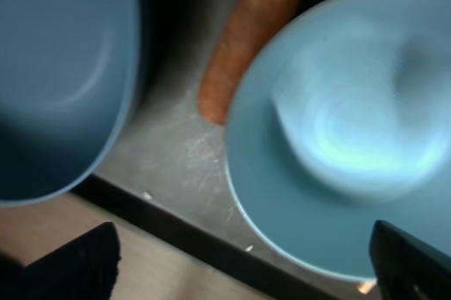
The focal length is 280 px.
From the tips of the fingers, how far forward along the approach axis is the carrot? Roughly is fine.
Approximately 62mm.

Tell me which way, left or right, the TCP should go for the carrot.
Right, I think.

